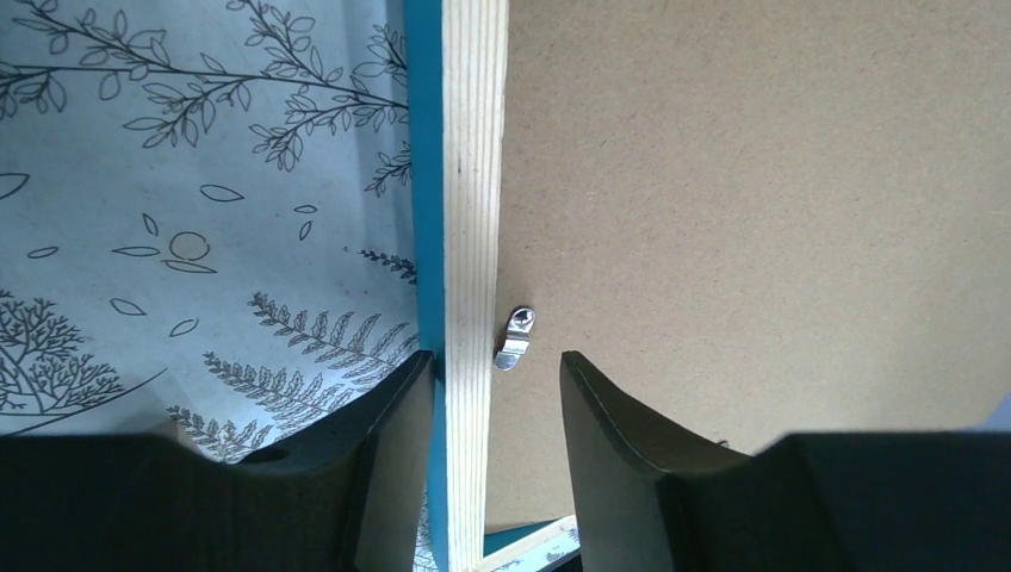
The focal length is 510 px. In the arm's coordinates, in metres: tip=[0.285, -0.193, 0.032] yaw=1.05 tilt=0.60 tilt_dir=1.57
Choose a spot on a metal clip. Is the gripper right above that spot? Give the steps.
Metal clip: pixel (521, 321)
Spot straight below the gripper: (486, 339)
Gap right in the picture ≈ 0.018 m
Gap up in the picture ≈ -0.005 m, ignoring height (the point only appears above the landing spot because of the viewpoint)
Picture right, in the arm's axes = (cos(yaw), sin(yaw)) = (cos(1.05), sin(1.05)) = (0.498, 0.867)
Picture up, in the arm's axes = (-sin(yaw), cos(yaw)) = (-0.867, 0.498)
Move = gap right × picture right + gap up × picture up = 0.018 × (0.498, 0.867) + (-0.005) × (-0.867, 0.498) = (0.013, 0.013) m
Target = tip + move = (0.285, -0.193) + (0.013, 0.013) = (0.298, -0.180) m
Distance to move = √(0.013² + 0.013²) = 0.018 m
Lined up (within 0.02 m)? 0.018 < 0.02, so yes
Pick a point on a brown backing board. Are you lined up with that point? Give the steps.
Brown backing board: pixel (756, 231)
Spot straight below the gripper: (486, 339)
Gap right in the picture ≈ 0.130 m
Gap up in the picture ≈ 0.002 m
Picture right, in the arm's axes = (cos(yaw), sin(yaw)) = (cos(1.05), sin(1.05)) = (0.498, 0.867)
Picture up, in the arm's axes = (-sin(yaw), cos(yaw)) = (-0.867, 0.498)
Move = gap right × picture right + gap up × picture up = 0.130 × (0.498, 0.867) + 0.002 × (-0.867, 0.498) = (0.063, 0.114) m
Target = tip + move = (0.285, -0.193) + (0.063, 0.114) = (0.348, -0.079) m
Distance to move = √(0.063² + 0.114²) = 0.130 m
Lined up (within 0.02 m)? 0.130 ≥ 0.02, so no
